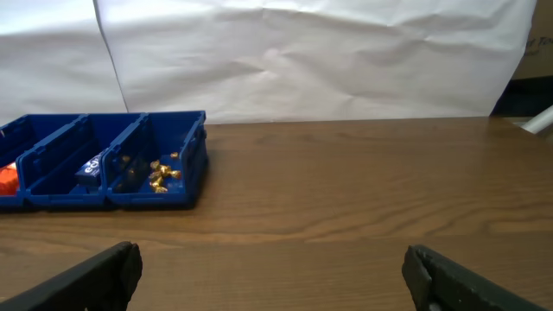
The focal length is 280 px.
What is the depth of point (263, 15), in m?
0.50
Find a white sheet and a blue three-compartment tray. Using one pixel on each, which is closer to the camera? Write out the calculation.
White sheet: at (263, 60), depth ≈ 54.6 cm
Blue three-compartment tray: at (50, 142), depth ≈ 37.2 cm
Depths: 37.2 < 54.6
Closer: blue three-compartment tray
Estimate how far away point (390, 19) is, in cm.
52.9
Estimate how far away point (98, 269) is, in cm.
7.2
